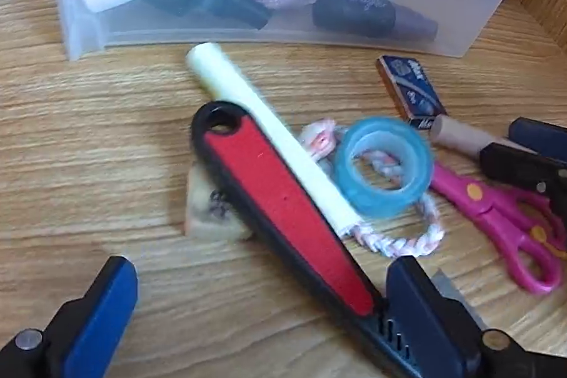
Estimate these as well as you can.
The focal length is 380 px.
Suppose someone at the camera is told the tape roll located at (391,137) is leftward of the cream tube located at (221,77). Were they told the truth? No.
To centre the tape roll in a zoomed-in view, which direction should the image itself be dragged, left or right? Left.
When a scanner sweeps this picture from top to bottom, does it reach the cream tube later than the tape roll? No.
If objects in the photo were listed from top to bottom, which of the cream tube or the tape roll would come later? The tape roll.
